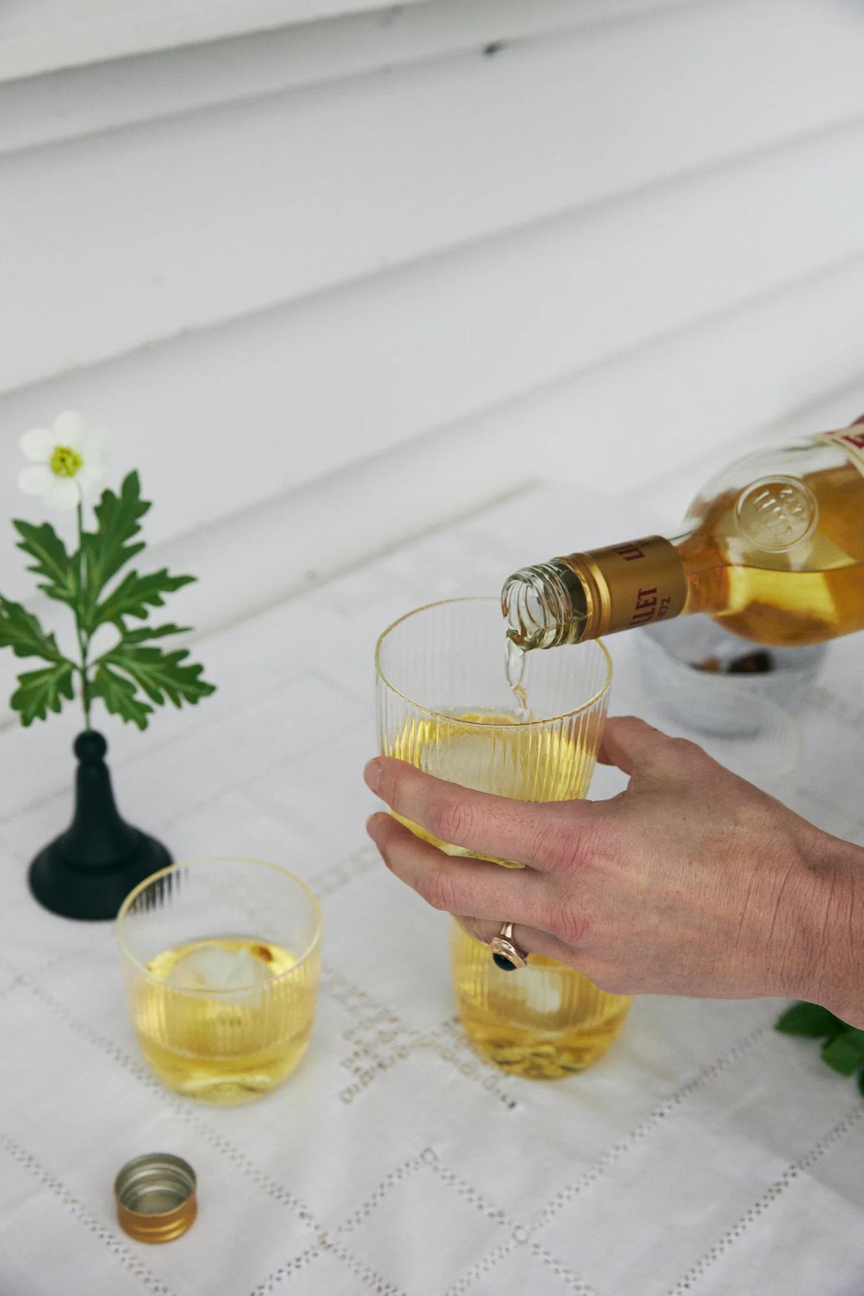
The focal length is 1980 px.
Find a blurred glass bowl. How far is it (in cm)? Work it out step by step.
Location: (721, 653)
Opposite edges: (636, 653), (813, 680)
Span in the image = √((813 - 636)² + (680 - 653)²) = 179 px
True span ≈ 8.2 cm
Depth = focal length × true span / span in the image = 1980 × 8.2 / 179 = 90.7 cm
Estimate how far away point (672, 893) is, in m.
0.657
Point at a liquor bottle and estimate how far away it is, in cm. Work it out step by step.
Location: (723, 557)
Opposite edges: (507, 624), (863, 516)
Span in the image = √((863 - 507)² + (624 - 516)²) = 372 px
True span ≈ 13.9 cm
Depth = focal length × true span / span in the image = 1980 × 13.9 / 372 = 74.0 cm
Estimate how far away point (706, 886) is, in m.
0.658
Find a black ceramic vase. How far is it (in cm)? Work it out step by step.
Location: (94, 846)
Opposite edges: (86, 917), (102, 735)
Span in the image = √((102 - 86)² + (917 - 735)²) = 183 px
True span ≈ 7.4 cm
Depth = focal length × true span / span in the image = 1980 × 7.4 / 183 = 80.1 cm
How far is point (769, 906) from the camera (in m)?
0.660
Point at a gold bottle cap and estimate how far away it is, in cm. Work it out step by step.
Location: (156, 1196)
Opposite edges: (150, 1240), (163, 1152)
Span in the image = √((163 - 150)² + (1240 - 1152)²) = 89 px
True span ≈ 3.1 cm
Depth = focal length × true span / span in the image = 1980 × 3.1 / 89 = 69.0 cm
